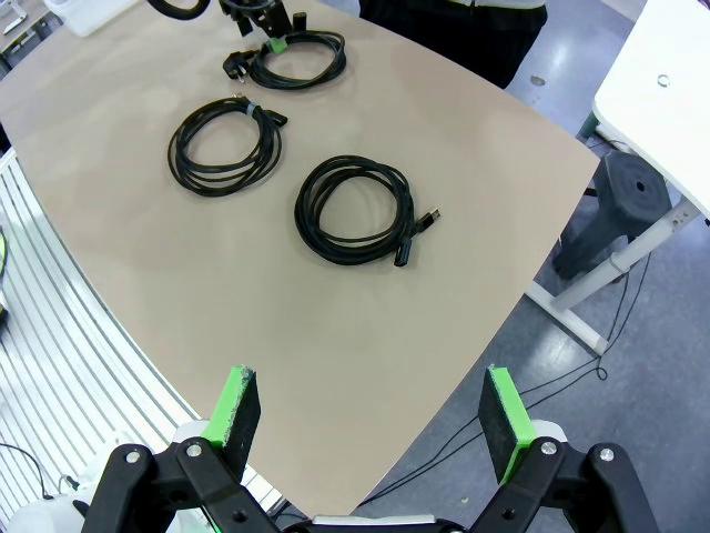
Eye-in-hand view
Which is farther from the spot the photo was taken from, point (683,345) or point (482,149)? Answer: point (683,345)
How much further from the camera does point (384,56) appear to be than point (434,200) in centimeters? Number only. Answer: 9.3
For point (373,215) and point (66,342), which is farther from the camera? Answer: point (66,342)
